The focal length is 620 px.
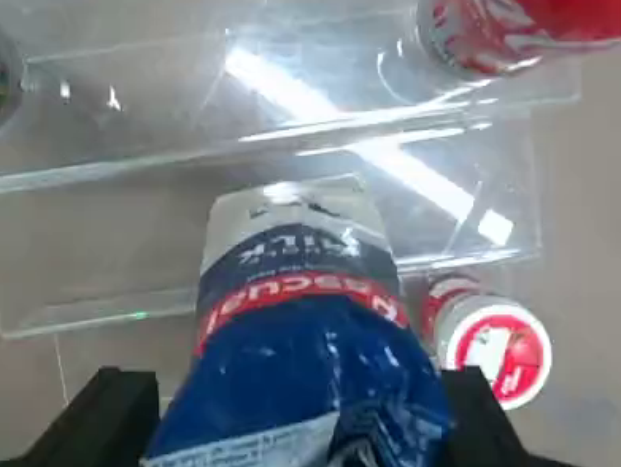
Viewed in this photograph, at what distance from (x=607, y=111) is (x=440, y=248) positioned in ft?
0.567

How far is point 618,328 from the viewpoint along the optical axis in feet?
1.397

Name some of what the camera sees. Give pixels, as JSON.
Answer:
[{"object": "carton", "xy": [296, 356]}]

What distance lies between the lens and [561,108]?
399 mm

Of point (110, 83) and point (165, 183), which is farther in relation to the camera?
point (165, 183)

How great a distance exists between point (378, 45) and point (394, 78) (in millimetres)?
15

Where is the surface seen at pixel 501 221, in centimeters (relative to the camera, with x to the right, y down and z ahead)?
(10.1, -0.7, 32.3)

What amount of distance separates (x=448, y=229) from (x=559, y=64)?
0.110 m

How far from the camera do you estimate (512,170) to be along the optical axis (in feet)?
1.052

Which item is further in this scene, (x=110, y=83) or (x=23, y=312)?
(x=23, y=312)

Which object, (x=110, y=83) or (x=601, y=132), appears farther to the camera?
(x=601, y=132)

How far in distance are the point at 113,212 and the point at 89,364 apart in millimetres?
104

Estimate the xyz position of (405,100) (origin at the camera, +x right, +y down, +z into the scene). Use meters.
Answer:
(0.040, -0.055, 0.252)

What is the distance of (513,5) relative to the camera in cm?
14.5

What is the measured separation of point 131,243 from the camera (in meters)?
0.406

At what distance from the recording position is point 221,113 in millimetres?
250

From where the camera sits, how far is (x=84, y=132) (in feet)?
0.820

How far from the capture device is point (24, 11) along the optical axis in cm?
24.0
